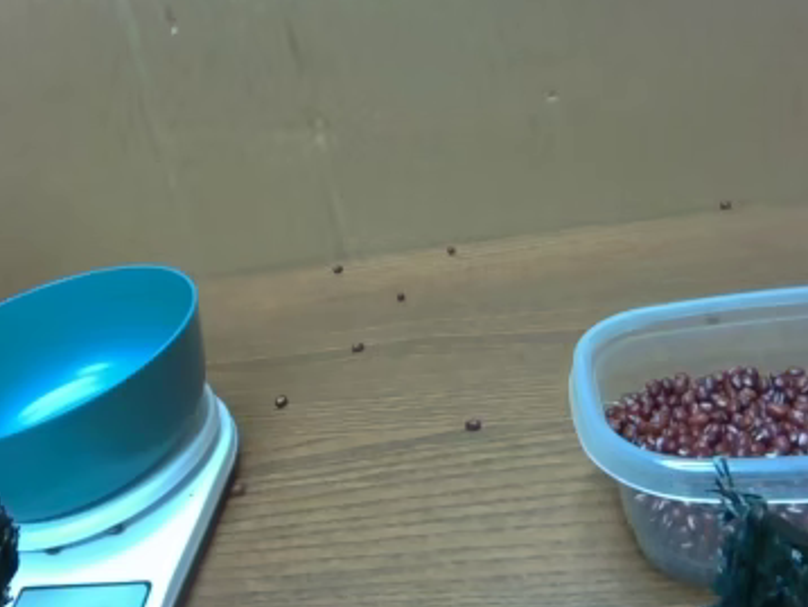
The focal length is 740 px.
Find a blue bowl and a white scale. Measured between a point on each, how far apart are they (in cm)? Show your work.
Blue bowl: pixel (95, 411), depth ≈ 31.8 cm
White scale: pixel (104, 558), depth ≈ 34.2 cm
Difference in the image plane ≈ 7.3 cm
Depth difference = 34.2 - 31.8 = 2.4 cm
Distance = √(difference in the image plane² + depth difference²) = √(7.3² + 2.4²) = 7.7 cm
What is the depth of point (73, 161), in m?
0.660
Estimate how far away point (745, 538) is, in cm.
9.0
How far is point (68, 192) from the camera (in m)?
0.675
